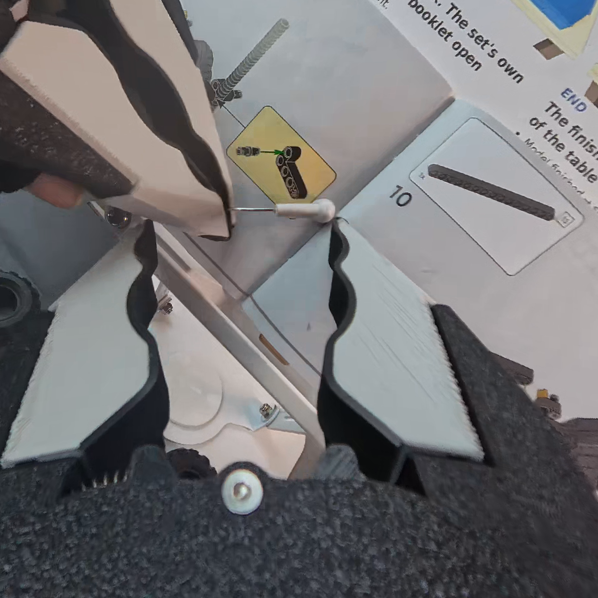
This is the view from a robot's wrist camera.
How far off is pixel (415, 97) from whoever took this picture? (Unit: mm) Reply in plain English.
=> Pixel (415, 97) sits about 148 mm away.
Which has the lower depth value, pixel (451, 112) or pixel (361, 544)? Reply in plain English.
=> That would be pixel (361, 544).
What's the distance to pixel (565, 196) from the camera position? (Unit: mm) Reply in plain English.
=> I'd say 153 mm.
Between pixel (272, 433) and pixel (275, 393), which is further from where the shot was taken? Reply in plain English.
=> That would be pixel (272, 433).
Find the distance between pixel (250, 232) and the camera. (Unit: mm) Reply in plain English.
=> Somewhere near 159 mm.
how far between pixel (361, 544) and pixel (565, 196)
(Unit: mm) Reply in plain English.
=> That's roughly 155 mm.
